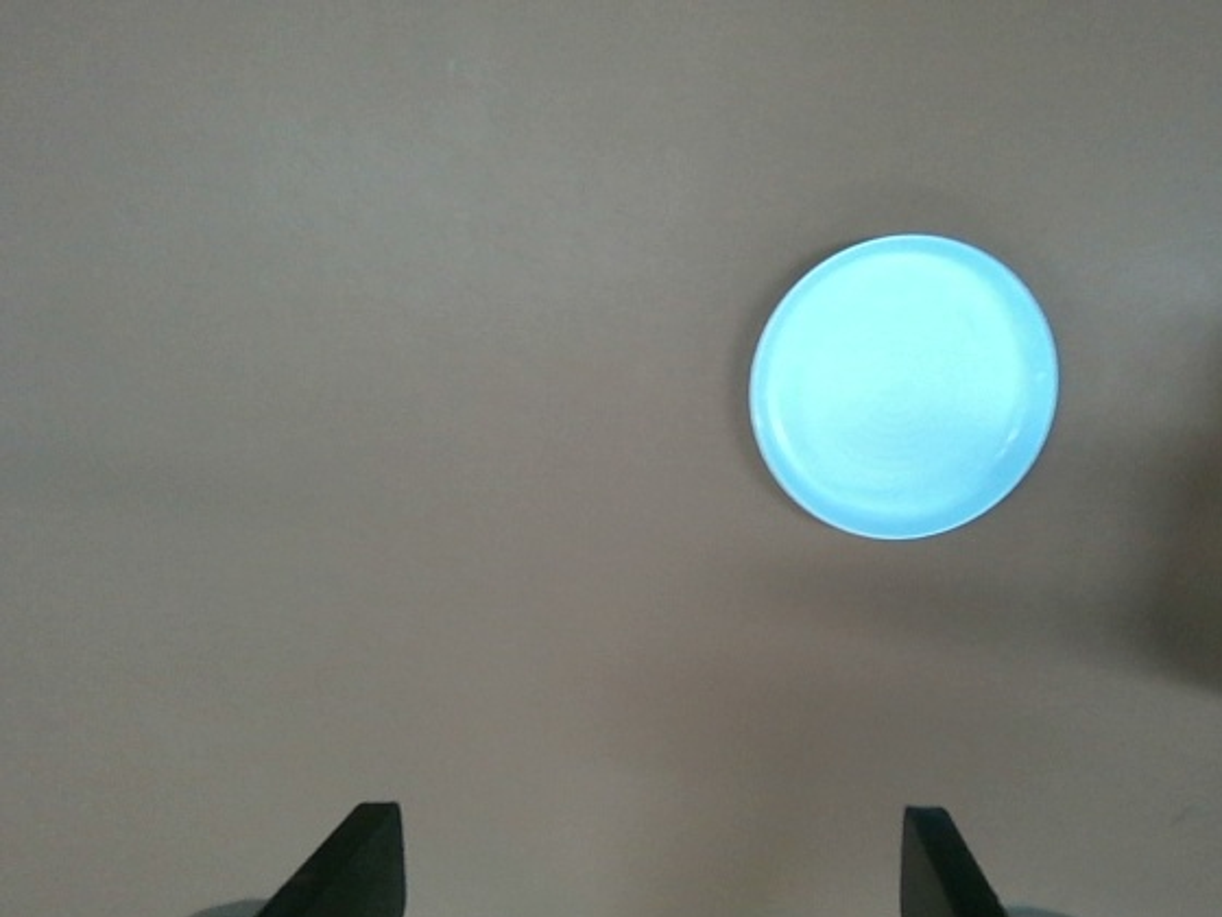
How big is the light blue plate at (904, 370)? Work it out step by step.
True size ≈ 18.7 cm
Opposite edges: (751, 387), (1057, 387)
Size in pixels = 1057 − 751 = 306 px
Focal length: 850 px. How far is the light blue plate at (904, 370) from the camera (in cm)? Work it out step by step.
Depth = focal length × true size / size in pixels = 850 × 18.7 / 306 = 51.9 cm
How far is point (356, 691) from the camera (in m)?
0.61
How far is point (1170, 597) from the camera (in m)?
0.56
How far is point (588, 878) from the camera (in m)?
0.64
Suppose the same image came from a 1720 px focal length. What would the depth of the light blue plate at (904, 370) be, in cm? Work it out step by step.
Depth = focal length × true size / size in pixels = 1720 × 18.7 / 306 = 105.1 cm
